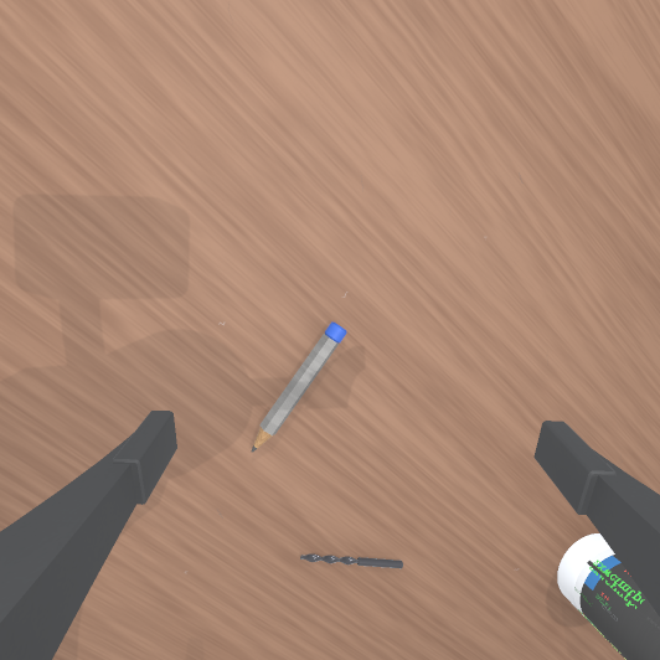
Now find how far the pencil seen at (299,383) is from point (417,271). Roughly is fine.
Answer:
9 cm
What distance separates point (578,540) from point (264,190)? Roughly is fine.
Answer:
32 cm
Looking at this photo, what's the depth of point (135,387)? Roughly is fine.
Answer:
21 cm
